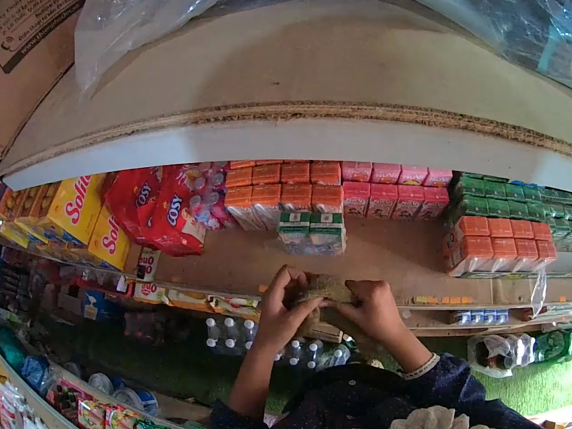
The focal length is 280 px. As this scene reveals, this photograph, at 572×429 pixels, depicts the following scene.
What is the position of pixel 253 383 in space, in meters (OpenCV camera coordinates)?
(-0.056, 0.238, 0.347)

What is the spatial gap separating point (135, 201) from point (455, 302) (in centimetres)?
66.9

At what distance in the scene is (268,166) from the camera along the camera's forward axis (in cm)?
50.8

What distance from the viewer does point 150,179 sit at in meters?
0.579

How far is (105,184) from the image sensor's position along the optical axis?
0.528 m

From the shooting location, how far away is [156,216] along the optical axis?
1.712ft

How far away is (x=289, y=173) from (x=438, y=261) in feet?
1.097

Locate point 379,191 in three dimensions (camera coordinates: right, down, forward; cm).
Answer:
(16.5, -4.3, 48.0)

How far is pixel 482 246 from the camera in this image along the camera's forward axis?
366mm

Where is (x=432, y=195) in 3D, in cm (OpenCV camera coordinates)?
(26.7, -4.1, 46.5)

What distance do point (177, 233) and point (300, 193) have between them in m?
0.261

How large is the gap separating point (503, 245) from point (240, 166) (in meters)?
0.491

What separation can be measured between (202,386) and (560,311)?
5.921 feet

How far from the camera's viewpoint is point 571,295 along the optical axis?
371 millimetres

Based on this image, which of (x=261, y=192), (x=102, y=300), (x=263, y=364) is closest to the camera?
(x=263, y=364)

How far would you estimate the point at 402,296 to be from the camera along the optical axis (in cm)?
47.4

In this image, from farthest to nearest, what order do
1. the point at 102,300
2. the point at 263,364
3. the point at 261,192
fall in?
the point at 102,300, the point at 261,192, the point at 263,364

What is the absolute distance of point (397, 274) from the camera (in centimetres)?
50.1

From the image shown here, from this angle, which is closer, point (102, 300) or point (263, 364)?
point (263, 364)

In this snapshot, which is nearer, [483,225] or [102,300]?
[483,225]

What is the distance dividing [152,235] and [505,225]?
66.3cm

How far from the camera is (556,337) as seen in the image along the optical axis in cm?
86.5
